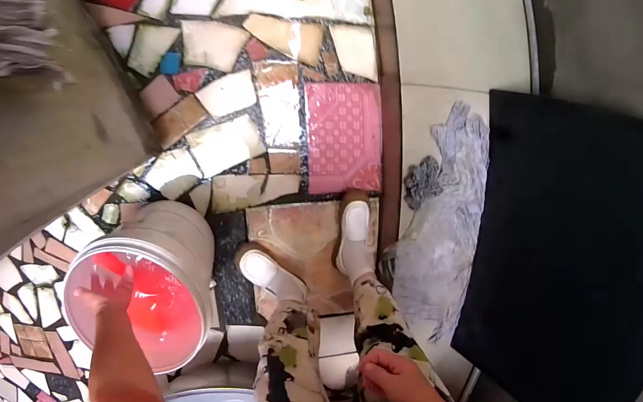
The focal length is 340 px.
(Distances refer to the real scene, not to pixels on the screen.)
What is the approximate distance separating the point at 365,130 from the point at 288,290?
1.575 ft

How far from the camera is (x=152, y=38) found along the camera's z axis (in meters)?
0.729

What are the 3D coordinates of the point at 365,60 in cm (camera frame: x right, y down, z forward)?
(13.0, -37.1, 84.5)

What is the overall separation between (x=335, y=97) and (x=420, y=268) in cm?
51.4

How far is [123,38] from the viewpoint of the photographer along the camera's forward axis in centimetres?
69.9

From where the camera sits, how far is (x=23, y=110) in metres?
0.210

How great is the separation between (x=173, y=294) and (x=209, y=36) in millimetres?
627

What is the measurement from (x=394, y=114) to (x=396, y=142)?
68mm

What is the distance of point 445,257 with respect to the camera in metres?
0.926

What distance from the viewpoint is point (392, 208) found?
2.942 feet

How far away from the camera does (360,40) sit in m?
0.835

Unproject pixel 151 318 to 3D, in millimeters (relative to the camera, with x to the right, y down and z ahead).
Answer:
(-356, 249, 623)

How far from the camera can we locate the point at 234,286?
942mm

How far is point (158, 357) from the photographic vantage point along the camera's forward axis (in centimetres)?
62.5

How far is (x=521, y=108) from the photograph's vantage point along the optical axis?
0.798 metres

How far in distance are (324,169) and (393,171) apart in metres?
0.186

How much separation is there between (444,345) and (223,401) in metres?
0.794

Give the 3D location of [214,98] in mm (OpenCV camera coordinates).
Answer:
(-259, -266, 804)
